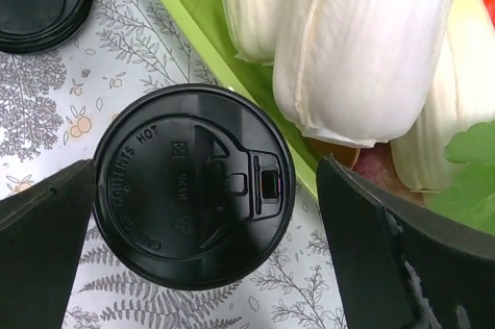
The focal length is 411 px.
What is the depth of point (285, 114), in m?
0.188
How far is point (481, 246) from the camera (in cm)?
7.4
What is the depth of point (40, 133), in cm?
28.7
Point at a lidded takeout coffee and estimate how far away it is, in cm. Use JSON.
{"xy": [187, 206], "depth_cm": 17.0}
